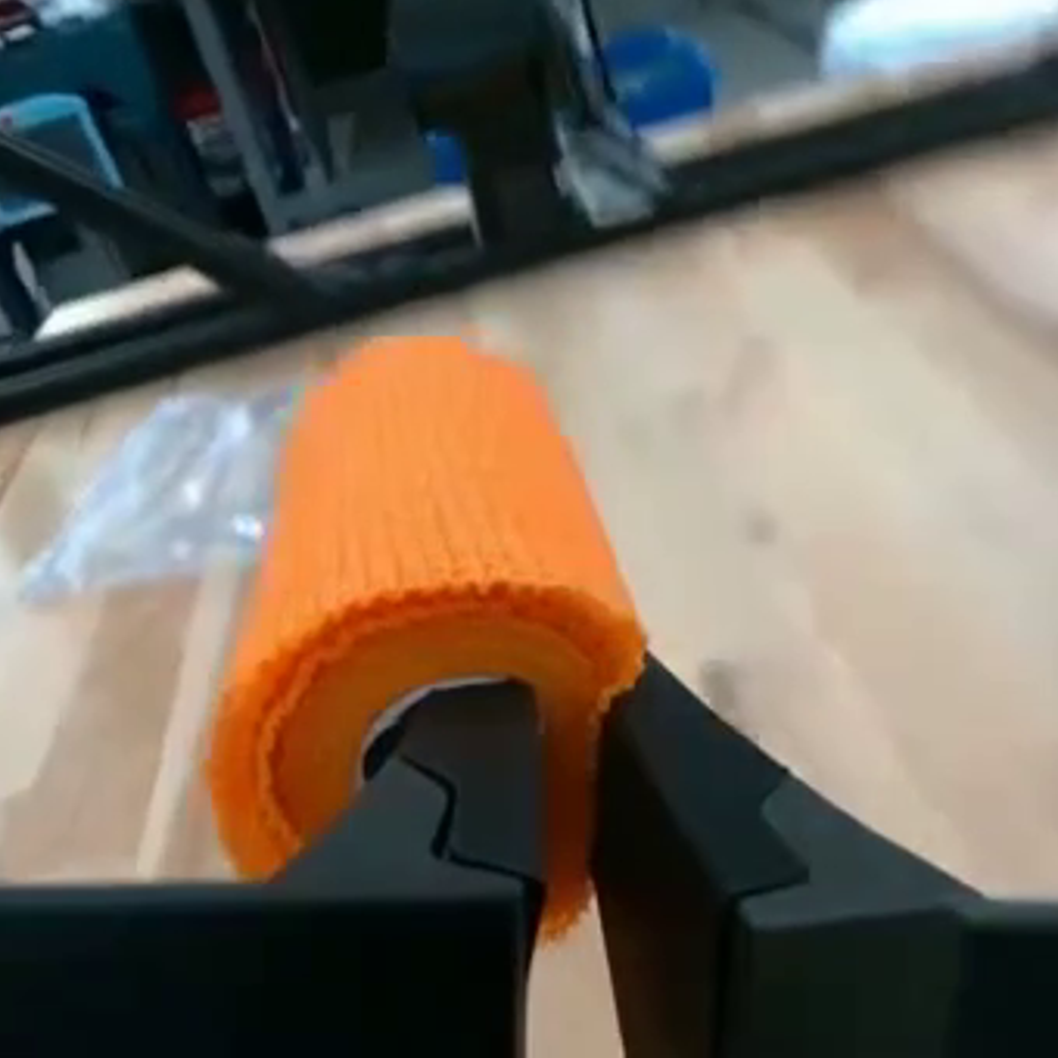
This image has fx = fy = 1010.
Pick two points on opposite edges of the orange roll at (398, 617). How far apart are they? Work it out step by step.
Physical size ~ 3.8 cm
Edges: (257, 586), (637, 671)
Size in the image = sqrt((637 - 257)**2 + (671 - 586)**2) = 389 px
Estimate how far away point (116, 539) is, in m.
0.456
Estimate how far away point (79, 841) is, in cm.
31.7
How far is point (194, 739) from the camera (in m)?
0.341
